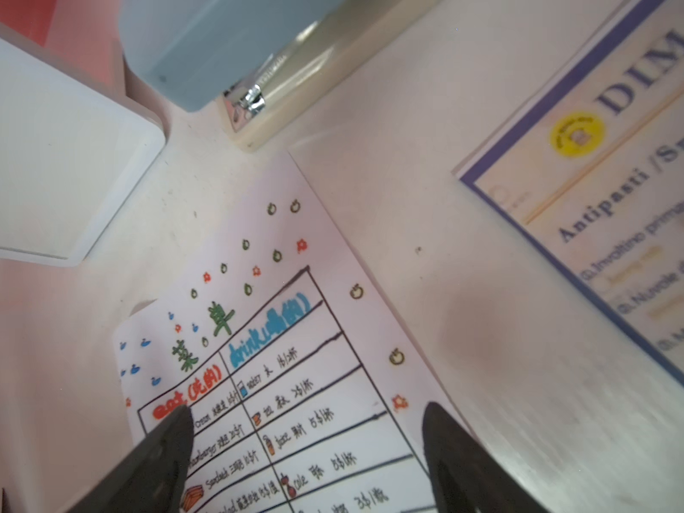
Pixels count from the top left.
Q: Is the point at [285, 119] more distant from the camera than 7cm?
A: yep
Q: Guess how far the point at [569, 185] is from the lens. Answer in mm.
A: 102mm
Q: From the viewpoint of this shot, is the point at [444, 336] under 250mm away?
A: yep
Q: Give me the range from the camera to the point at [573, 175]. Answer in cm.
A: 10.2cm
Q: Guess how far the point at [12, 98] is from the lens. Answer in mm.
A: 130mm
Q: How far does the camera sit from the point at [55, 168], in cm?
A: 16.5cm
